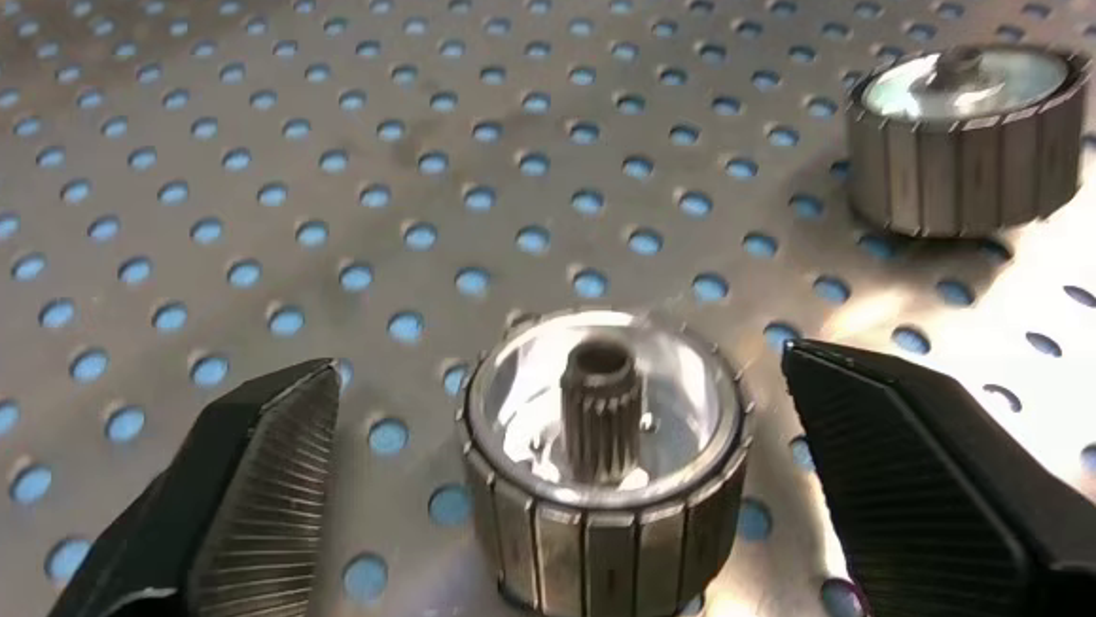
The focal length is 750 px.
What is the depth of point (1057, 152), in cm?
12.6
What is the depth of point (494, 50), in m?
0.184
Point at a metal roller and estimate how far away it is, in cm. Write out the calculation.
Pixel: (604, 468)
Edges: (468, 469), (742, 469)
Span in pixels = 742 − 468 = 274 px
Physical span ≈ 3.3 cm
Distance = focal length × physical span ÷ span in pixels = 750 × 3.3 ÷ 274 = 9.0 cm
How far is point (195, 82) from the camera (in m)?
0.179
